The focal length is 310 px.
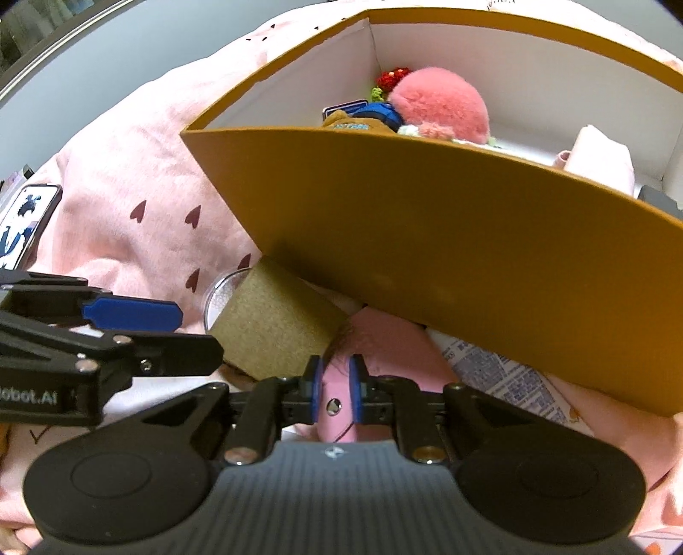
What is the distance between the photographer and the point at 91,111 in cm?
84.1

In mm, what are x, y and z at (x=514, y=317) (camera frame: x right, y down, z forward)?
(73, 12, 116)

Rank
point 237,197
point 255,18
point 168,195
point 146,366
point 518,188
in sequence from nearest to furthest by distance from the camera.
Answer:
1. point 518,188
2. point 146,366
3. point 237,197
4. point 168,195
5. point 255,18

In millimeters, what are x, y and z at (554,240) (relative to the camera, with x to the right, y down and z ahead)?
(61, -13, 74)

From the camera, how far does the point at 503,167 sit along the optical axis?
0.067 m

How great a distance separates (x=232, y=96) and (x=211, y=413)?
0.517 ft

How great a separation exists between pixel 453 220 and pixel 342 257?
0.069 metres

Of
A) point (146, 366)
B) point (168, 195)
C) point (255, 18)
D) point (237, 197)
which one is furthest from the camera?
point (255, 18)

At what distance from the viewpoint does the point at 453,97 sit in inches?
6.89

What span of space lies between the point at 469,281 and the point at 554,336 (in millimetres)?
46

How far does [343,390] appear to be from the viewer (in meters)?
0.162

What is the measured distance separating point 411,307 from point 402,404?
0.270ft

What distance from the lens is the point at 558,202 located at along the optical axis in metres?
0.064

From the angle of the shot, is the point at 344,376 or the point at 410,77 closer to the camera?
the point at 344,376

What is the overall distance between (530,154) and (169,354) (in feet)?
0.936

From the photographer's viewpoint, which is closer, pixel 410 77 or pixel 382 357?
pixel 382 357

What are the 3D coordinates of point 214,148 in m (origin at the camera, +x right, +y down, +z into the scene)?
(-0.054, -0.063, 0.127)

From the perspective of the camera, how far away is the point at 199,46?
1.067m

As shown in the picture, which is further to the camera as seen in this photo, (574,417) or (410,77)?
(410,77)

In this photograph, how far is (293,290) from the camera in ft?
0.580

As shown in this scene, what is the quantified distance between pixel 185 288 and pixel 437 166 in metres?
0.171

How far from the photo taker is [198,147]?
0.133 meters

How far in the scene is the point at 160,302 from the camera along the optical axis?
0.545 feet
